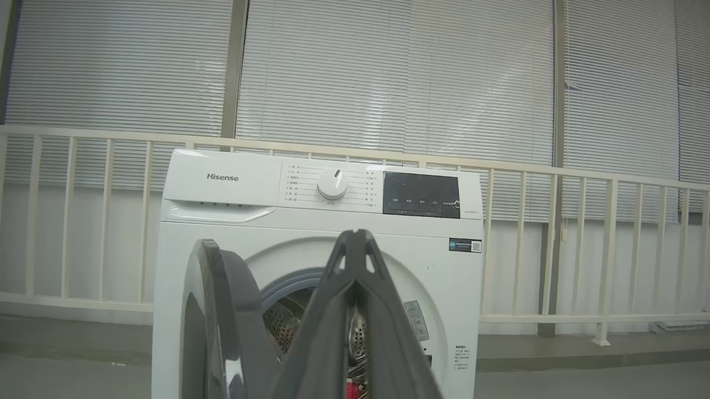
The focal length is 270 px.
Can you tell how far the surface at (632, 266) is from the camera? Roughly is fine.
roughly 156 cm
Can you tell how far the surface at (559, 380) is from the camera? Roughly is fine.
roughly 127 cm
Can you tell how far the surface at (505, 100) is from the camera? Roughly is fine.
roughly 156 cm
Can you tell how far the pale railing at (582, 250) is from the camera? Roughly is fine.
roughly 158 cm
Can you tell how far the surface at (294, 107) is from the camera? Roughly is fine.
roughly 145 cm
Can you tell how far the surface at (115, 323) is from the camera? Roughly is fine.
roughly 133 cm
